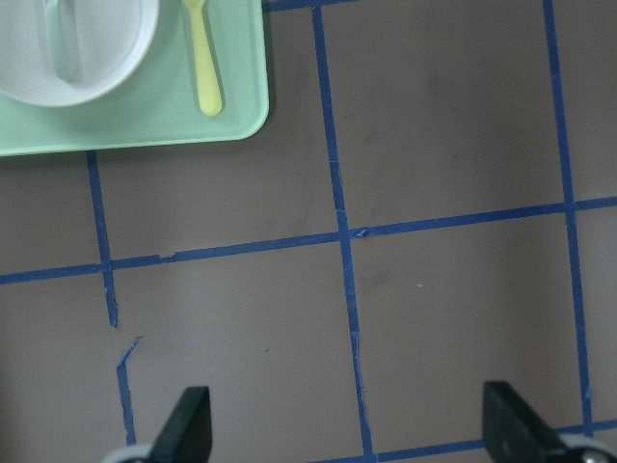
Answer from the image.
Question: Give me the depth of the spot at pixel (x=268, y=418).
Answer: 470 mm

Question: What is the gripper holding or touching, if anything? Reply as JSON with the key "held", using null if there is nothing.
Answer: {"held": null}

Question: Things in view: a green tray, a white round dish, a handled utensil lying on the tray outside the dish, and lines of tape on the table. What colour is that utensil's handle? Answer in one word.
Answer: Yellow

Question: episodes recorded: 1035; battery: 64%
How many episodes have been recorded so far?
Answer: So far, 1035 episodes have been recorded.

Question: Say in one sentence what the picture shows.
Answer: A brownish-grey tabletop is marked into a grid with blue tape, with a pale green tray holding a white round dish and utensils in the upper left corner and dark gripper fingers at the bottom edge.

